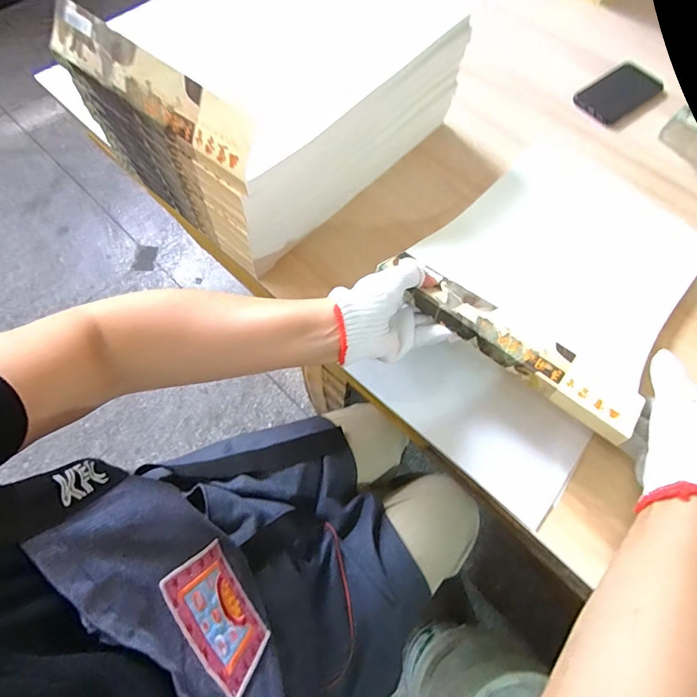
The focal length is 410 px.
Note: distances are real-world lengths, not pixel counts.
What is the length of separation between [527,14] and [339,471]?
838 millimetres

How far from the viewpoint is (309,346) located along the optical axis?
1.146 ft

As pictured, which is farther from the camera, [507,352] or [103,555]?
[507,352]

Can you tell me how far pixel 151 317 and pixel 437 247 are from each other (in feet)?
1.000

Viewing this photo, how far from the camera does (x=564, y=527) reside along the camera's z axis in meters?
0.391

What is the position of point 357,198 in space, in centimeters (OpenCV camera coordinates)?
(1.2, -19.7, 53.4)

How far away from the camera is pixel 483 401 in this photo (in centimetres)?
43.3

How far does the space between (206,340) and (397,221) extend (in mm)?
304

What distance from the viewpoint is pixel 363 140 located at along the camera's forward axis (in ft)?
1.508

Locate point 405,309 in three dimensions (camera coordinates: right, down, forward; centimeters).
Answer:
(5.7, -3.9, 41.0)

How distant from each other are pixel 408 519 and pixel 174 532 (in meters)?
0.339

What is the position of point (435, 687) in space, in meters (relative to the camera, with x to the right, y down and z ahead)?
(0.150, 0.583, 0.715)

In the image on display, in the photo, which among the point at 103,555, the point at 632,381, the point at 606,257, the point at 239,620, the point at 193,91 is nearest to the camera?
the point at 103,555

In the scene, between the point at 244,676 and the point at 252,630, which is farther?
the point at 252,630

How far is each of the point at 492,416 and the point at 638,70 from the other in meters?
0.652

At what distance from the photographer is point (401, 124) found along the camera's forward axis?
0.500 m

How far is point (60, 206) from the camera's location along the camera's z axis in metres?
1.479

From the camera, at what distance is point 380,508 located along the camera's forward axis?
1.852 ft

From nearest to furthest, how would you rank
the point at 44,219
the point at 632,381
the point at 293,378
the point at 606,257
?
1. the point at 632,381
2. the point at 606,257
3. the point at 293,378
4. the point at 44,219

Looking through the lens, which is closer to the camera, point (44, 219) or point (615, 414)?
point (615, 414)

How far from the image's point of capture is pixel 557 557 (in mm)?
380

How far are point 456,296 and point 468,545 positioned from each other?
0.369 meters

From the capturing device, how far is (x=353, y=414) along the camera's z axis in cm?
59.9
